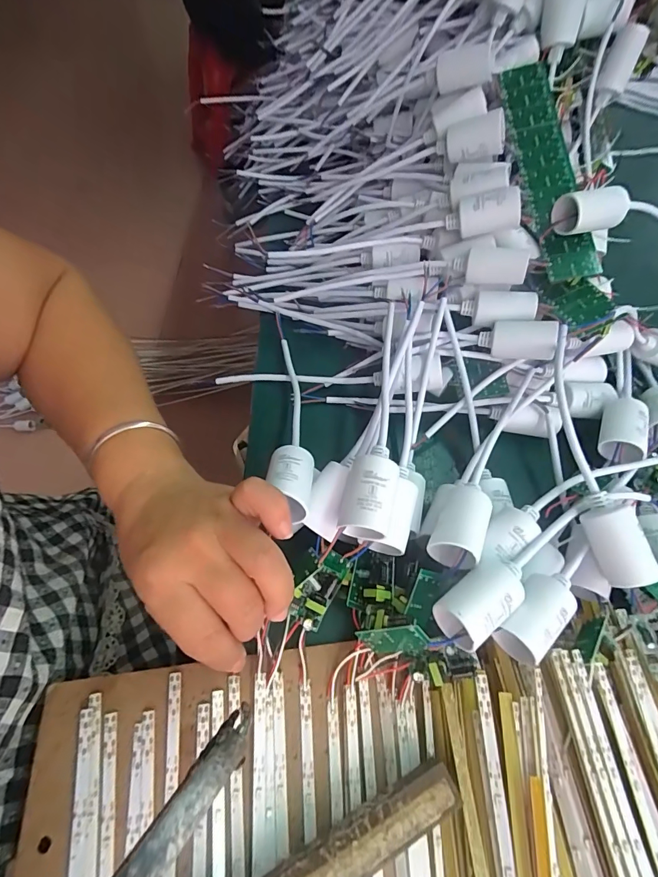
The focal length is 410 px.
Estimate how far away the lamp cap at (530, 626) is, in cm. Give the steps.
Edges: (564, 578), (509, 656)
Physical span: about 5.3 cm
Span in pixels = sqrt((564 - 509)^2 + (656 - 578)^2) = 95 px
Distance from the camera = focal length * physical span / span in pixels = 410 * 5.3 / 95 = 22.9 cm
